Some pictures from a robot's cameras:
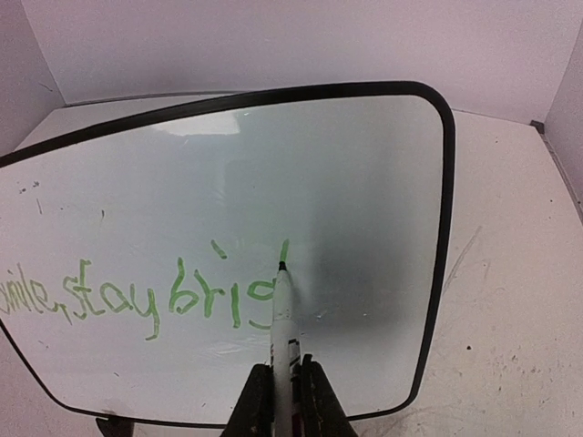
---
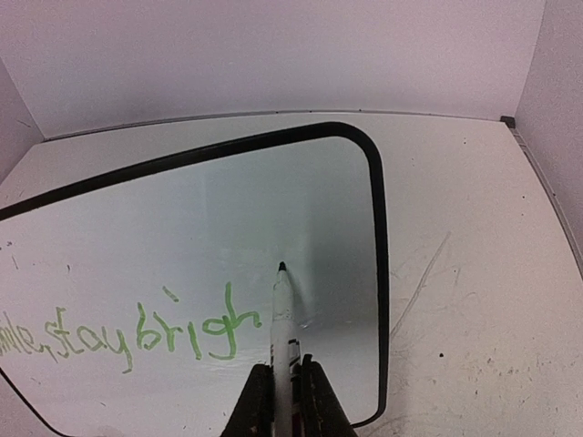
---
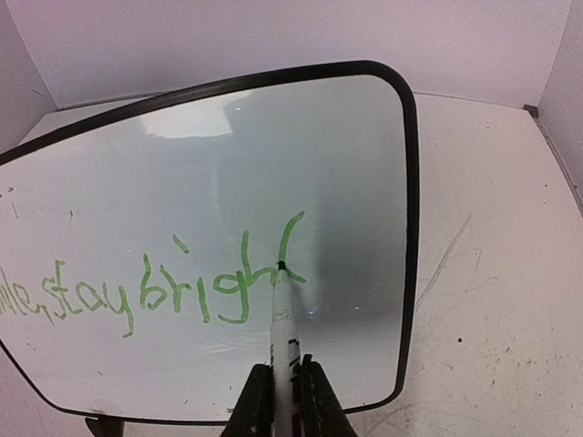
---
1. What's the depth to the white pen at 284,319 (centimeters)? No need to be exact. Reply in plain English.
Around 11 cm.
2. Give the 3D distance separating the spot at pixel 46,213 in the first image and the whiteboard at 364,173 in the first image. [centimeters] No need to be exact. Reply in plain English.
Looks like 15 cm.
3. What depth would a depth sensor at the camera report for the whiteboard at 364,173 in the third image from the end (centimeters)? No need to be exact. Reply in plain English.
About 12 cm.
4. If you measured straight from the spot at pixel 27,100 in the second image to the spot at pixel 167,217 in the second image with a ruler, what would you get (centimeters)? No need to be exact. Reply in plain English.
Best guess: 87 cm.
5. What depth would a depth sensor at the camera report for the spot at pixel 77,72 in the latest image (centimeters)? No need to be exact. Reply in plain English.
It's about 60 cm away.
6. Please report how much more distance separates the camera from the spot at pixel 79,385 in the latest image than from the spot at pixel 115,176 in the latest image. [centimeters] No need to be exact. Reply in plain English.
It's 6 cm deeper.
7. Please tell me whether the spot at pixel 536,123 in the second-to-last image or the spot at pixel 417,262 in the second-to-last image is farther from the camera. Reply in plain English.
That's the spot at pixel 536,123 in the second-to-last image.
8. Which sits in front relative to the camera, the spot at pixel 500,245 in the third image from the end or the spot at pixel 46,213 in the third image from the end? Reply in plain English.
The spot at pixel 46,213 in the third image from the end, it seems.
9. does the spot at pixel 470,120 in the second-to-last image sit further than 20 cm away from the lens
Yes
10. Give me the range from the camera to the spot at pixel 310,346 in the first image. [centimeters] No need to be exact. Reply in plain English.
The camera is 16 cm from the spot at pixel 310,346 in the first image.
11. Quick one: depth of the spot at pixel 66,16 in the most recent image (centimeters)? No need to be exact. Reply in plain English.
47 cm from the camera.
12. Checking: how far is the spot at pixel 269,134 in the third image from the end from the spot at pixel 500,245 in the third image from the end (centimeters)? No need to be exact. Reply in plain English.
They're about 30 cm apart.
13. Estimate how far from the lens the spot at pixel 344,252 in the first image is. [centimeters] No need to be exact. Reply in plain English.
Roughly 14 cm.
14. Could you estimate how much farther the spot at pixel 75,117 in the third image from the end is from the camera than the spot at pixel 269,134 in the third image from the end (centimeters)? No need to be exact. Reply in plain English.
The spot at pixel 75,117 in the third image from the end is farther by 46 cm.
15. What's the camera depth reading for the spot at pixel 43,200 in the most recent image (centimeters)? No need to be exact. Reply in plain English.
I'd say 12 cm.
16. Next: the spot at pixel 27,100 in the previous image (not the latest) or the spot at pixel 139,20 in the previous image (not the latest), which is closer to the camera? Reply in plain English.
Looks like the spot at pixel 139,20 in the previous image (not the latest).
